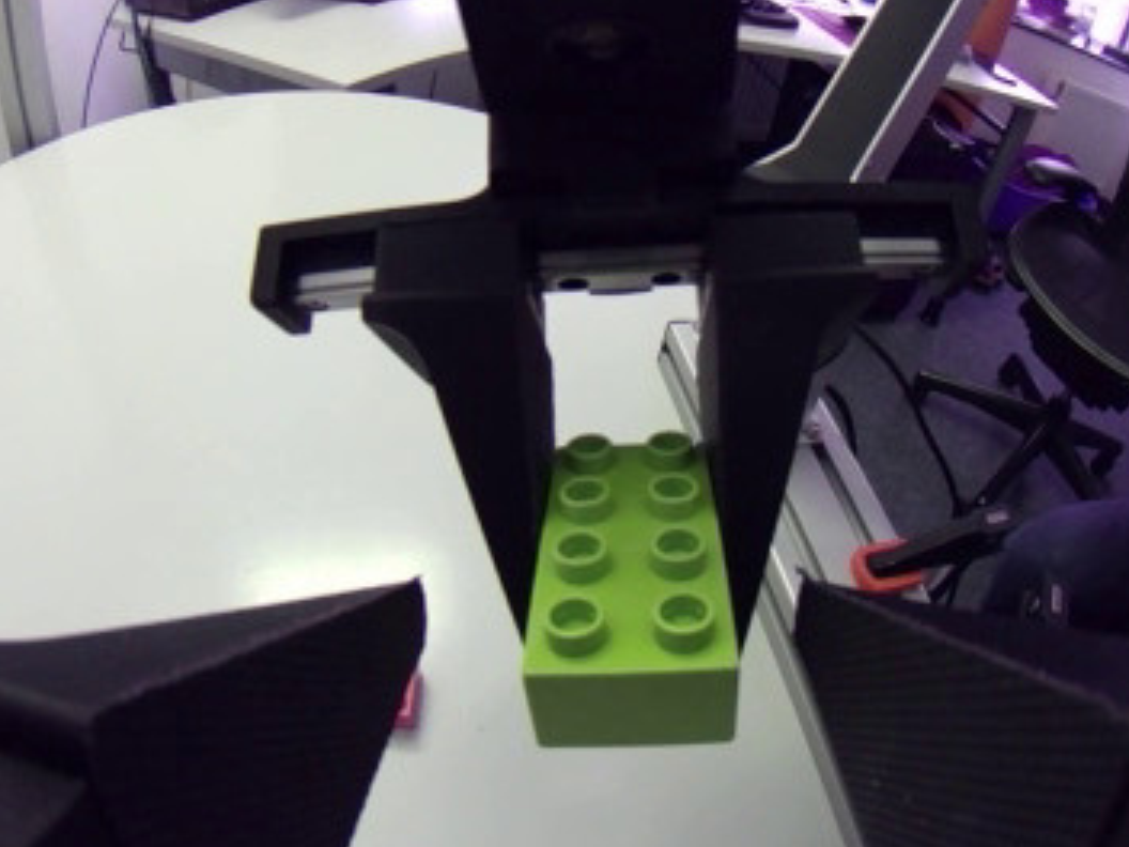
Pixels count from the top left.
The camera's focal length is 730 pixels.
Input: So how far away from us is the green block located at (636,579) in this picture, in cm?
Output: about 11.4 centimetres
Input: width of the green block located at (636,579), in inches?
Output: about 1.2 inches
